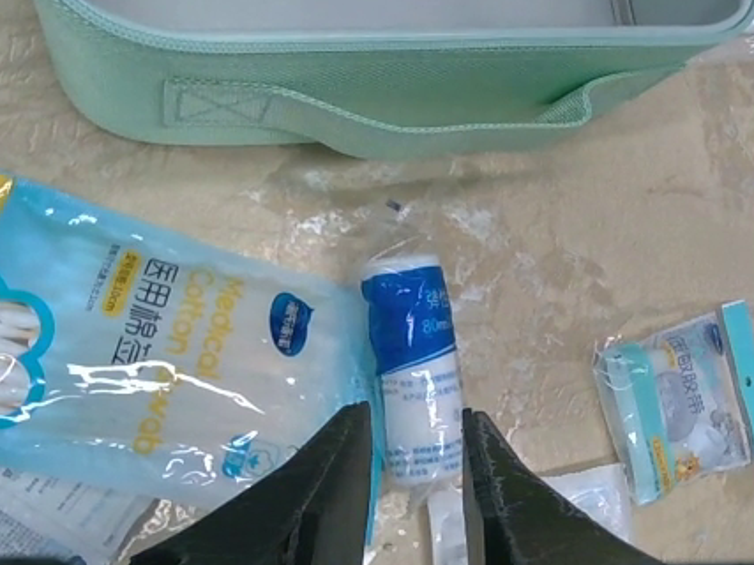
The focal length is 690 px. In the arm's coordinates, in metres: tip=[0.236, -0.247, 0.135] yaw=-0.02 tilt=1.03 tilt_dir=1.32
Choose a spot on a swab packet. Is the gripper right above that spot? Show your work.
Swab packet: at (62, 338)
Where the gripper would land: (311, 416)
Gap right in the picture ≈ -0.082 m
Gap up in the picture ≈ 0.023 m
Picture right, in the arm's axes = (cos(yaw), sin(yaw)) = (cos(-0.02), sin(-0.02)) = (1.000, -0.020)
Picture up, in the arm's axes = (-sin(yaw), cos(yaw)) = (0.020, 1.000)
Move = gap right × picture right + gap up × picture up = -0.082 × (1.000, -0.020) + 0.023 × (0.020, 1.000) = (-0.082, 0.025) m
Target = tip + move = (0.236, -0.247) + (-0.082, 0.025) = (0.154, -0.222) m
Length of the move = √((-0.082)² + 0.025²) = 0.086 m
Lined up (within 0.02 m)? 0.086 ≥ 0.02, so no
